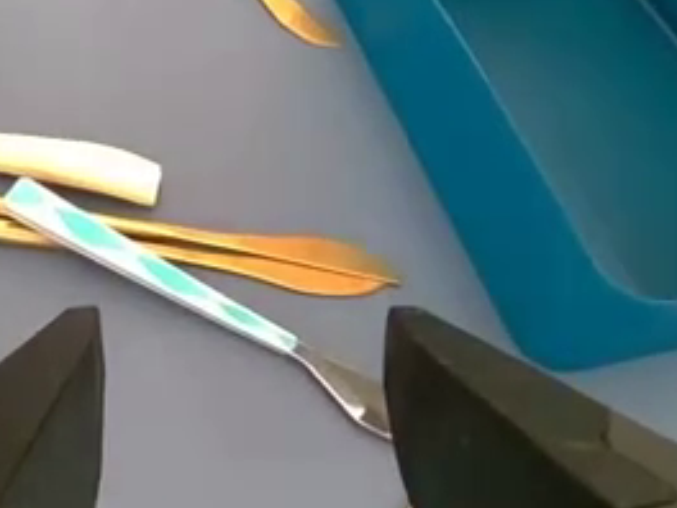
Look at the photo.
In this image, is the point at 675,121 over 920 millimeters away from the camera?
No.
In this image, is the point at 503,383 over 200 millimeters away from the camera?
No.
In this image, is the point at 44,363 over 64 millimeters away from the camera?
Yes.
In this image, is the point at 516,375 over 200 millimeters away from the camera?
No.
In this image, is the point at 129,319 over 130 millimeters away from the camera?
Yes.
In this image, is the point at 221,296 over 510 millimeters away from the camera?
No.
